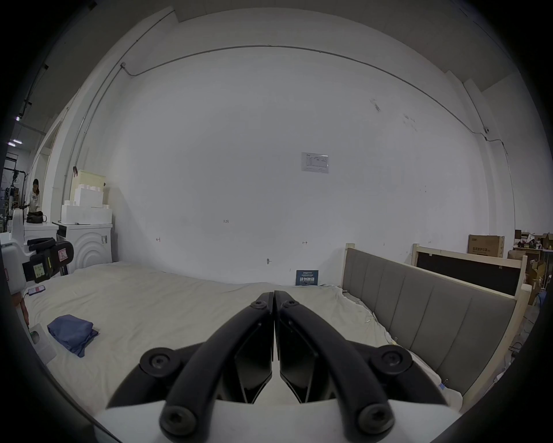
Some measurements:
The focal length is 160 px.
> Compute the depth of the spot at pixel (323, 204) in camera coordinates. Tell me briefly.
About 1.2m from the camera.
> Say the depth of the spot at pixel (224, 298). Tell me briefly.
It's 0.9m away.
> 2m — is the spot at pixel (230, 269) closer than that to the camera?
Yes.
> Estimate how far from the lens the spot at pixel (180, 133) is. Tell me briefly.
1.2m from the camera.
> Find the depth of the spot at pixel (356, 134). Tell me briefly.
Estimated at 1.3m.
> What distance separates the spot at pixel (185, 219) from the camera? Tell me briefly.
Somewhere near 1.2m.
